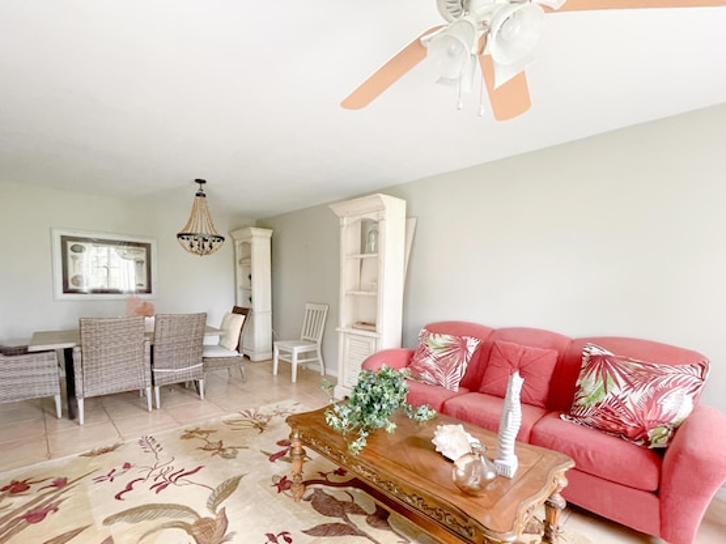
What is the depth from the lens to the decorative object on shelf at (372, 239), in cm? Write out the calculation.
Opposite edges: (372, 221), (370, 253)
Real size across the view ≈ 36.1 cm
Size in pixels = √((372 - 370)² + (253 - 221)²) = 32 px
Focal length ≈ 340 px
Depth = focal length · real size / size in pixels = 340 · 36.1 / 32 = 383.6 cm
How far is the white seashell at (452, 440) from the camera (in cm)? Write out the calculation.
Opposite edges: (437, 425), (469, 454)
Real size across the view ≈ 19.0 cm
Size in pixels = √((469 - 437)² + (454 - 425)²) = 43 px
Depth = focal length · real size / size in pixels = 340 · 19.0 / 43 = 150.2 cm
